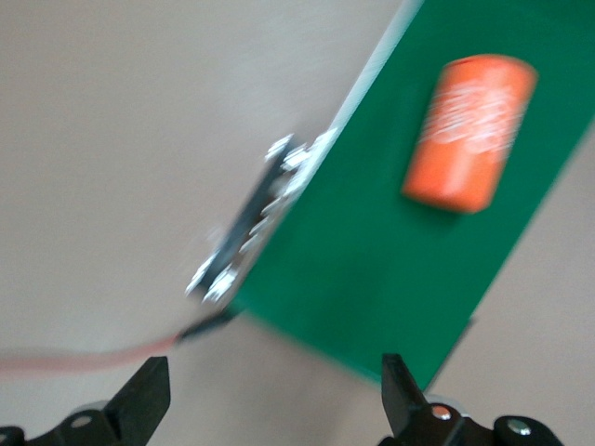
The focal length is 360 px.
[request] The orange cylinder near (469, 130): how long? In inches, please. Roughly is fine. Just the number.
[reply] 4
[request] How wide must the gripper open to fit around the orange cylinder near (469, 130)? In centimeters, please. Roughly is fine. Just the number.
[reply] 6
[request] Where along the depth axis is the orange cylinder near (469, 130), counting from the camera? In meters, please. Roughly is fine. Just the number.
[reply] 0.22
